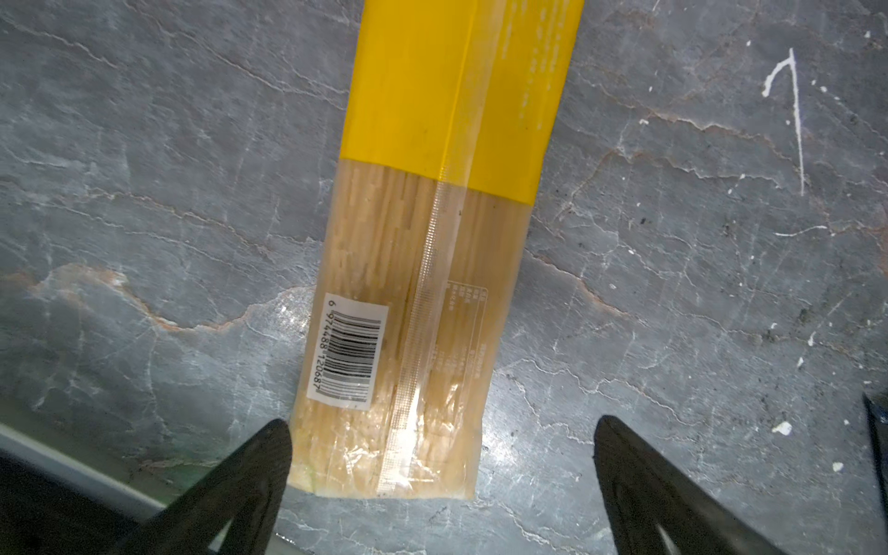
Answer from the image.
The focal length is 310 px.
(1) How close are the fingertips to the yellow bag at 447,120, distance-wise? In cm, please.
Solution: about 10.1 centimeters
